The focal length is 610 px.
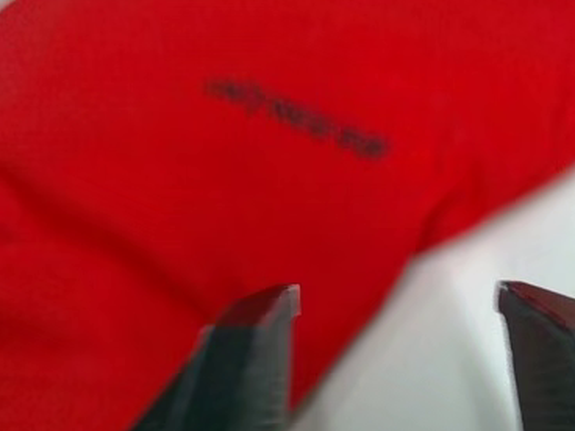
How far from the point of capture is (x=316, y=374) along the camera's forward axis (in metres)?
0.14

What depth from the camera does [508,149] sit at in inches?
5.72

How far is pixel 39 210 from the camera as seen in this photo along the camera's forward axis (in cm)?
17.0

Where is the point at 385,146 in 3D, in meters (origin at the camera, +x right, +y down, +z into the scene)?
(0.024, -0.017, 0.151)

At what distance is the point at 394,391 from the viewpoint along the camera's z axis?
0.435 feet

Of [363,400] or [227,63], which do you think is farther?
[227,63]

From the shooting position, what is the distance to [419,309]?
14.1 cm

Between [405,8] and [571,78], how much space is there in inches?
2.07

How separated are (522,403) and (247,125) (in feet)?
0.35

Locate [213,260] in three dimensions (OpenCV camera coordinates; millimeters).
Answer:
(-17, 11, 148)

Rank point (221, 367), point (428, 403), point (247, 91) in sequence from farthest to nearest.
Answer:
point (247, 91)
point (428, 403)
point (221, 367)

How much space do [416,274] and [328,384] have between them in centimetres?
3.4

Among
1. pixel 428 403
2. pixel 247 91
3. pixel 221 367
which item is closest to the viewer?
pixel 221 367

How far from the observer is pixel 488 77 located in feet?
0.52

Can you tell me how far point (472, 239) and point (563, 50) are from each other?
57mm

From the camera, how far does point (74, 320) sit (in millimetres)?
150

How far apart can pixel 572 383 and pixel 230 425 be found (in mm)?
39

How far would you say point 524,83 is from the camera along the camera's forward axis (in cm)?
15.3

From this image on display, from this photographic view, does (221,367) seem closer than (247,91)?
Yes

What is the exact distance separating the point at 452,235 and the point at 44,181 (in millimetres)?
108

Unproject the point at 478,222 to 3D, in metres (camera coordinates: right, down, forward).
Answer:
(0.045, 0.002, 0.139)

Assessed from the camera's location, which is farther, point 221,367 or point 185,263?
point 185,263

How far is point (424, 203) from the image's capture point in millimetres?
142
